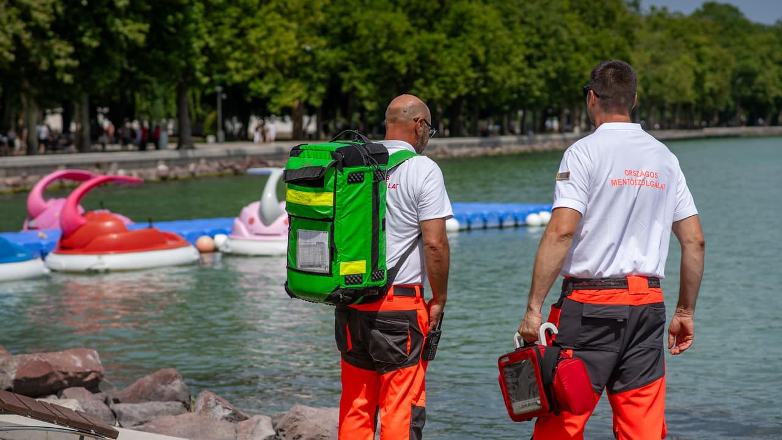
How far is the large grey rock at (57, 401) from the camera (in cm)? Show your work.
Opposite edges: (38, 398), (84, 411)
True size: about 36.0 cm
Size in pixels = sqrt((84 - 38)^2 + (411 - 398)^2) = 48 px
Focal length: about 1050 px
Distance = focal length * true size / size in pixels = 1050 * 36.0 / 48 = 787.5 cm
